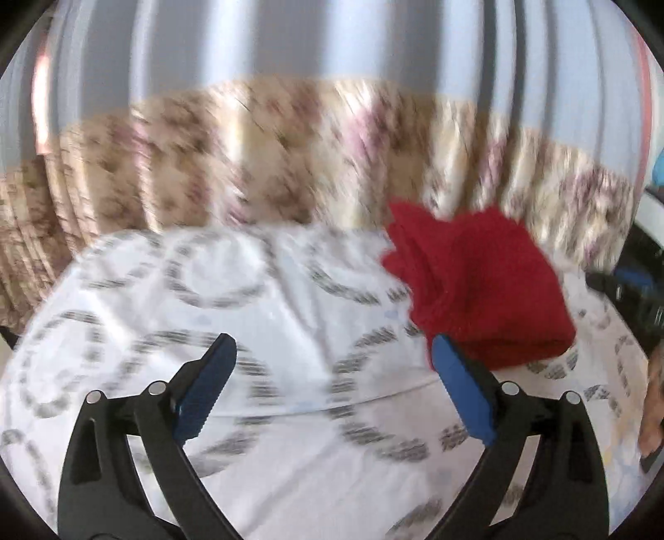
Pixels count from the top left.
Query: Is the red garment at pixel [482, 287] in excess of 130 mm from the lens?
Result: yes
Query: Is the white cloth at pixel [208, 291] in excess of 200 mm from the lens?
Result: yes
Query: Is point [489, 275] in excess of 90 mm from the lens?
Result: yes
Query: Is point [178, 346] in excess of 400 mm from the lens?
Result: no
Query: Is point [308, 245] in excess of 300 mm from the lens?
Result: yes
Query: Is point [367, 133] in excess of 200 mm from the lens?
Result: yes
